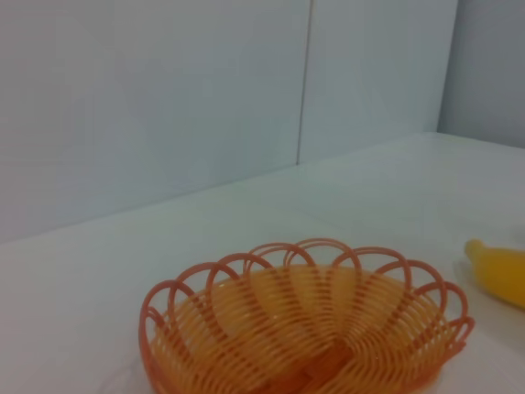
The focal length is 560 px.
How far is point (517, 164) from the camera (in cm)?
72.2
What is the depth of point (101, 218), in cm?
49.3
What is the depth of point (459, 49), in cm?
88.2
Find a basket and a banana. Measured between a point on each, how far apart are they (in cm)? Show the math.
Basket: pixel (304, 343), depth ≈ 30.9 cm
Banana: pixel (497, 270), depth ≈ 38.2 cm
Gap in the image plane ≈ 14.5 cm
Depth gap = 38.2 - 30.9 = 7.3 cm
Straight-line distance = √(gap in the image plane² + depth gap²) = √(14.5² + 7.3²) = 16.2 cm
